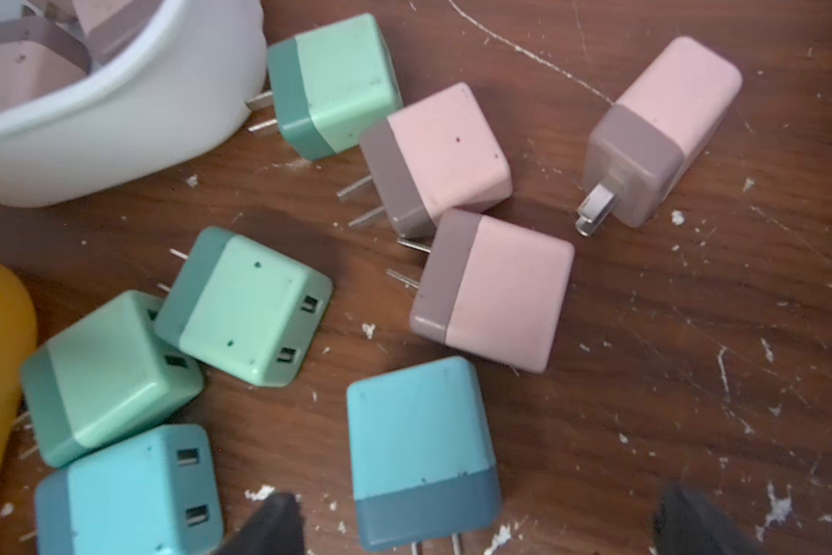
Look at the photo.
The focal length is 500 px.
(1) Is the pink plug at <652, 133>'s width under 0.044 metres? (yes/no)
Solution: yes
